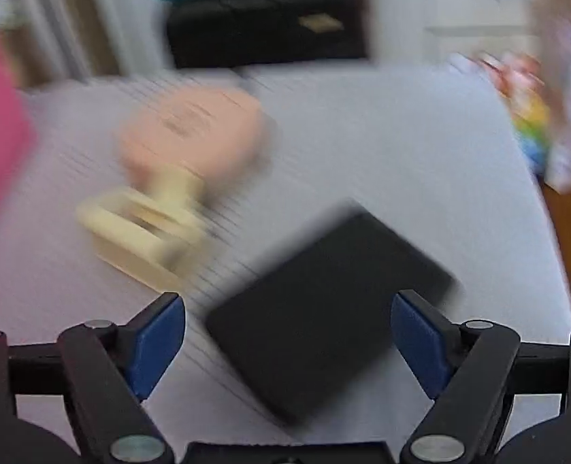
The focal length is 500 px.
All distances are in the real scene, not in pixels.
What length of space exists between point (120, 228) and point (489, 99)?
22.6 cm

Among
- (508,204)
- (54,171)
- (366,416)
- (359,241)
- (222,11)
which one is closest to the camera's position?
(366,416)

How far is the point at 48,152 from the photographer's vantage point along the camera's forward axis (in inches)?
12.37

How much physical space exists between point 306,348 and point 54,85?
138.9 centimetres

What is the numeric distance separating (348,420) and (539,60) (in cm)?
107.6

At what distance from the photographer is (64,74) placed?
4.219 feet

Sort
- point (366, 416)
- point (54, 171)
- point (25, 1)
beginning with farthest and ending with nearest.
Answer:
1. point (25, 1)
2. point (54, 171)
3. point (366, 416)

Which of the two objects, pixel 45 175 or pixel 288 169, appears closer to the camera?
pixel 288 169

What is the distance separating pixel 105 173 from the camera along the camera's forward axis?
0.953 ft

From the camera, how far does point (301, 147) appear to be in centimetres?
27.9

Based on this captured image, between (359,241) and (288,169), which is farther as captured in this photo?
(288,169)

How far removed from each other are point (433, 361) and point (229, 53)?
2.641 ft

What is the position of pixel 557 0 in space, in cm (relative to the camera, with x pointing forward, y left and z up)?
(90.0, -59.7, 49.2)

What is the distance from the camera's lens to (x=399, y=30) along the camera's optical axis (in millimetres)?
1010

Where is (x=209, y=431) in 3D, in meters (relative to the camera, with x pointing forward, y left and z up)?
(0.181, 0.029, -0.076)

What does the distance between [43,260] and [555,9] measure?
1103 millimetres

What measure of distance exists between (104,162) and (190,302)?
0.410 ft

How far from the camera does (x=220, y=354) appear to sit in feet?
0.612

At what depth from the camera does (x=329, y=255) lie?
207 mm

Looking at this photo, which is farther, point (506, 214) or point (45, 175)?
point (45, 175)

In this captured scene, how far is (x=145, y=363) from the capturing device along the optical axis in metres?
0.104

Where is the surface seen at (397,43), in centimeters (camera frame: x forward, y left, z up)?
(103.2, -24.6, 41.0)

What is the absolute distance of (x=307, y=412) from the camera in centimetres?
16.4
